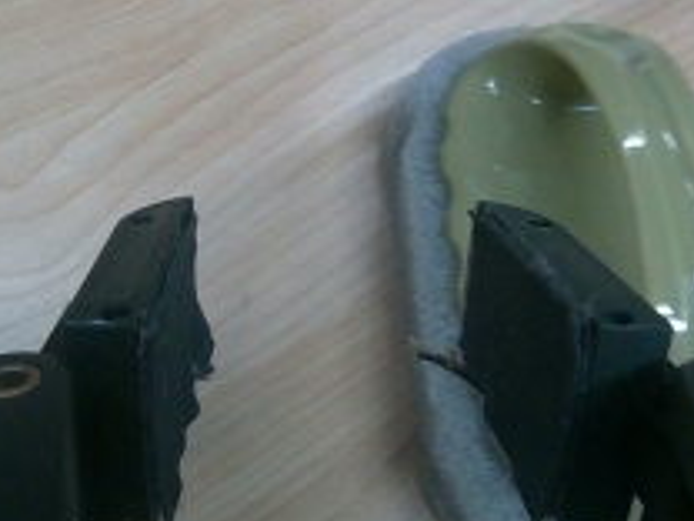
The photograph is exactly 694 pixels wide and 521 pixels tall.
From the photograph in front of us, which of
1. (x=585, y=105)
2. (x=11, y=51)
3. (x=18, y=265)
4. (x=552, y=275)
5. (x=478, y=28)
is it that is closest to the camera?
(x=552, y=275)

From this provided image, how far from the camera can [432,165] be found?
0.583ft

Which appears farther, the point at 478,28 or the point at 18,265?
the point at 478,28

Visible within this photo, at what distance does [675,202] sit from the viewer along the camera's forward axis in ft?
0.460

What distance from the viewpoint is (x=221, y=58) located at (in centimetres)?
20.7

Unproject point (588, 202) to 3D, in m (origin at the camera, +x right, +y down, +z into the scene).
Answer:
(0.048, -0.012, 0.152)

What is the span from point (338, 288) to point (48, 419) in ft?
0.411

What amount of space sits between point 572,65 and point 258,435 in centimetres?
10.7

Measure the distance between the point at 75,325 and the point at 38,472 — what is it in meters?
0.020

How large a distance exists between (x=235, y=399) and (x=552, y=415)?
0.103 m

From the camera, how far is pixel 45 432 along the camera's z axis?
0.062m

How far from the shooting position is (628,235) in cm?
14.0

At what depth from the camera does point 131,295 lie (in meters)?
0.080

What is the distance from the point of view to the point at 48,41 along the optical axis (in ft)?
0.660

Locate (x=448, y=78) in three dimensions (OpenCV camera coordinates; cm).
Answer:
(2.5, -4.7, 18.7)

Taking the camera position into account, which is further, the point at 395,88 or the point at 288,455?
the point at 395,88

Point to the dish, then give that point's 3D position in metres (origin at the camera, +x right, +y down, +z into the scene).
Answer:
(605, 171), at (0.050, -0.017, 0.147)

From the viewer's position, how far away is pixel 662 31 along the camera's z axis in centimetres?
23.1
